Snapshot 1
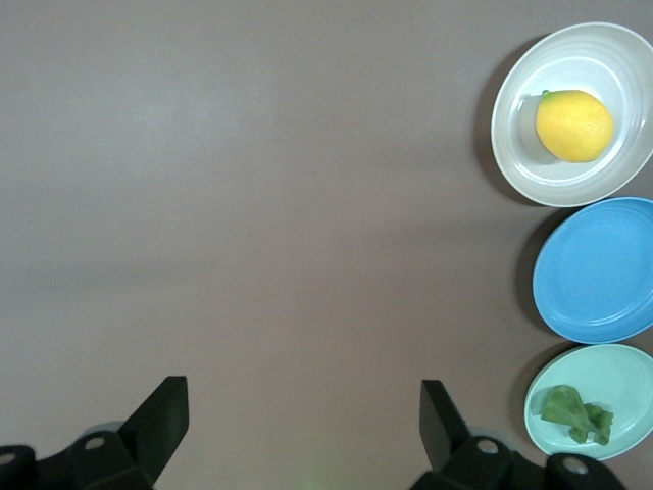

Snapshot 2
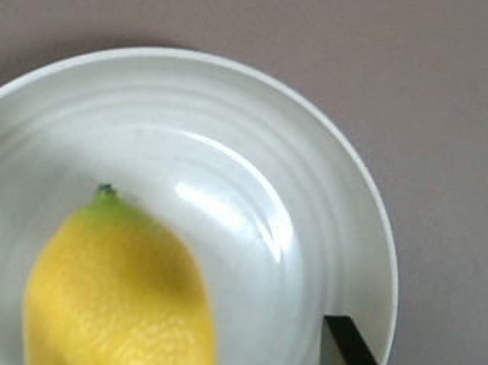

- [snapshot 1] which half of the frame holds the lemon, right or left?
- Right.
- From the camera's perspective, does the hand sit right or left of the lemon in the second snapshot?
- Right.
